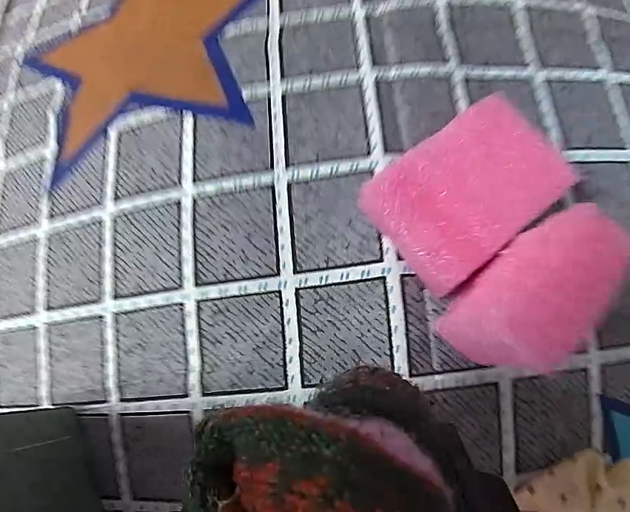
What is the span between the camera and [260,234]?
0.535 ft

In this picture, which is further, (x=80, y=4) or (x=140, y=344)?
(x=80, y=4)

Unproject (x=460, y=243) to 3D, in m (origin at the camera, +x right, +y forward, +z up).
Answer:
(0.044, 0.134, 0.004)

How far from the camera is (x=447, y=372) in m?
0.145

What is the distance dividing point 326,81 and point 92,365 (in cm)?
14.4

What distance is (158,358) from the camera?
15.8 centimetres

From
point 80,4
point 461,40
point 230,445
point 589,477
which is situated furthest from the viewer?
point 80,4

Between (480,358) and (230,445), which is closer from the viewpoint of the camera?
(230,445)

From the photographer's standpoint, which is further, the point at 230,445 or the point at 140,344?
the point at 140,344

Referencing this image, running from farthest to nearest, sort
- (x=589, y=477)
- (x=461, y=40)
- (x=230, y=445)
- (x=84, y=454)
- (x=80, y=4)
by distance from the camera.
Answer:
(x=80, y=4) → (x=461, y=40) → (x=84, y=454) → (x=589, y=477) → (x=230, y=445)

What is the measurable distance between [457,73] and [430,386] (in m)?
0.123

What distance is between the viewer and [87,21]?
203mm

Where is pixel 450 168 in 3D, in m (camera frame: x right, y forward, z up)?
(0.042, 0.139, 0.029)

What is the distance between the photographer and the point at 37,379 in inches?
6.40

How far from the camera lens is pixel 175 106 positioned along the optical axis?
180 millimetres

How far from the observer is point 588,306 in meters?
0.120

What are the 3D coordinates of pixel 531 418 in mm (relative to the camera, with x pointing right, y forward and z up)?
(75, 137, -55)

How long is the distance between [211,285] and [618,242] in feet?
0.462

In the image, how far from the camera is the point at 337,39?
0.585ft

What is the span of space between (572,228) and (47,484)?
0.638ft

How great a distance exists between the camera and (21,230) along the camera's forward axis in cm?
17.9

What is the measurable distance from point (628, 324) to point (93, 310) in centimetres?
20.7

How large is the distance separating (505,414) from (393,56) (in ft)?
0.475
